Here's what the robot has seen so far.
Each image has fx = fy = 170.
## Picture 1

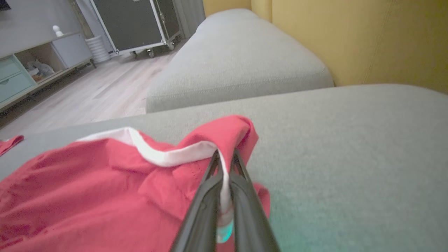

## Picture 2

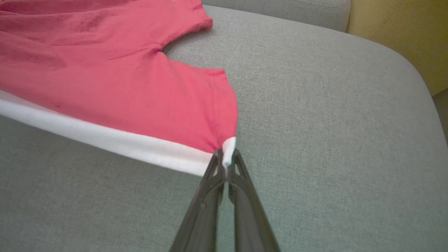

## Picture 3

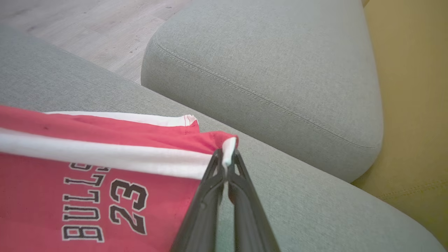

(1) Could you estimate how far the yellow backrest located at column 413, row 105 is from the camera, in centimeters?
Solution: 35.0cm
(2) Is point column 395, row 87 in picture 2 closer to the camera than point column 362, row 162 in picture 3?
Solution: yes
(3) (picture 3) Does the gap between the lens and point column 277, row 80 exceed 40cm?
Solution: no
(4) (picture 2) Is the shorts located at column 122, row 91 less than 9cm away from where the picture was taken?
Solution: no
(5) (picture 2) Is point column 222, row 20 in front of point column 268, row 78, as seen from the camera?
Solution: no
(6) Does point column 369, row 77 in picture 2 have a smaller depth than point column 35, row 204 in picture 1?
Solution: no
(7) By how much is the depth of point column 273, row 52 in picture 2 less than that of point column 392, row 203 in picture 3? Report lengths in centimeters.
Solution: 7.5cm
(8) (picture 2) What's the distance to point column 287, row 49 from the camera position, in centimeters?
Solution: 26.8cm
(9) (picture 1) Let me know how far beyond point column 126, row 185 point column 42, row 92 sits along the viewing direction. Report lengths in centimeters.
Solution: 188.8cm
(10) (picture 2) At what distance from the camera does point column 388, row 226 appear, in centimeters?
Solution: 17.4cm
